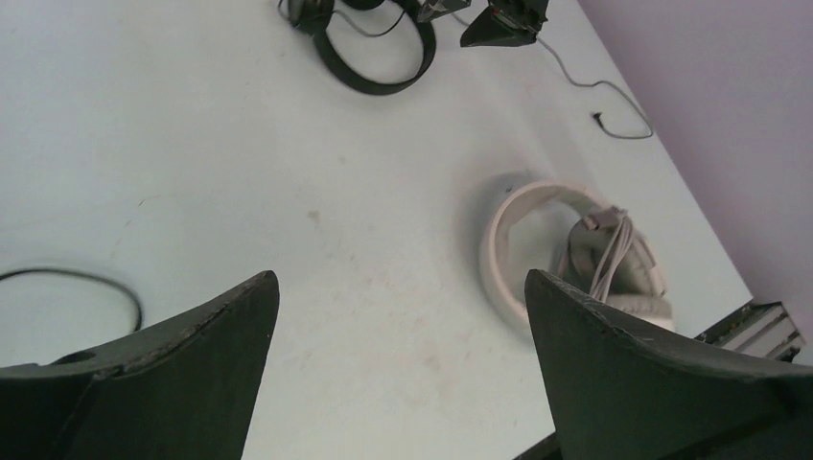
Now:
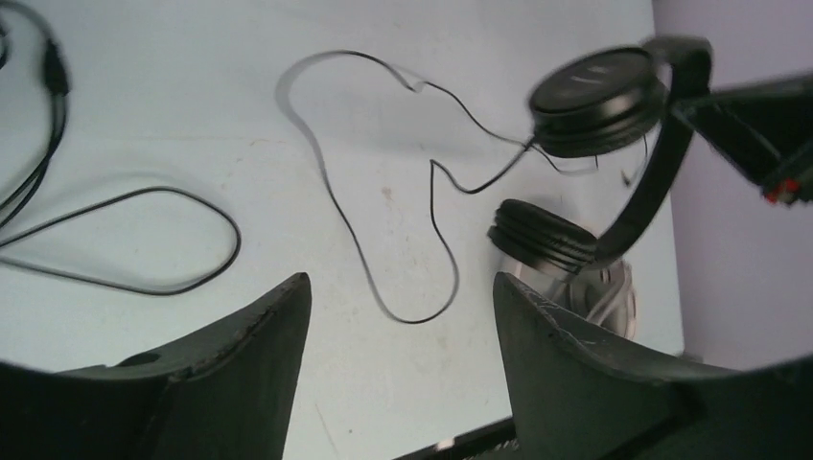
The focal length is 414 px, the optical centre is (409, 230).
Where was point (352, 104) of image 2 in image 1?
[249, 138]
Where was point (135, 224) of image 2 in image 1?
[6, 321]
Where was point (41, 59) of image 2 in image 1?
out of view
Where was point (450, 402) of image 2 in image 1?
[465, 435]
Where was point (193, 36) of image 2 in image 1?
[52, 117]
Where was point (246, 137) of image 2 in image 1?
[132, 198]
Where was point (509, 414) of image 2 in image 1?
[553, 429]
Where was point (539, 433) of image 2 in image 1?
on the gripper
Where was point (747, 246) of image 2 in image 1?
[766, 157]
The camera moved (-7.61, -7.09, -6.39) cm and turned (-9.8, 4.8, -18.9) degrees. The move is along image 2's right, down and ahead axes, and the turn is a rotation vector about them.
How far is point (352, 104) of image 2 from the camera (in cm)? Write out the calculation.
Match in image 1: (249, 138)
Lens distortion: small
With the camera's turn undone = (249, 138) rotated by (9.8, -4.8, 18.9) degrees = (251, -3)
Disparity in y = -3 - 104 = -107 px
Pixels from centre = -3 - 230 = -233 px
Depth = (focal length × move down - pixels from centre × move ahead) / disparity = (414 × (-7.09) - (-233) × (-6.39)) / (-107) = (-2935.26 - 1488.87) / (-107) = -4424.13 / (-107) = 41.3 cm
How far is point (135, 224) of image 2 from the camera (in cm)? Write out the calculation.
Match in image 1: (6, 321)
Lens distortion: small
With the camera's turn undone = (6, 321) rotated by (9.8, -4.8, 18.9) degrees = (-66, 101)
Disparity in x = -66 - 135 = -201 px
Pixels from centre = -66 - 409 = -475 px
Depth = (focal length × move right - pixels from centre × move ahead) / disparity = (414 × (-7.61) - (-475) × (-6.39)) / (-201) = (-3150.54 - 3035.25) / (-201) = -6185.79 / (-201) = 30.8 cm
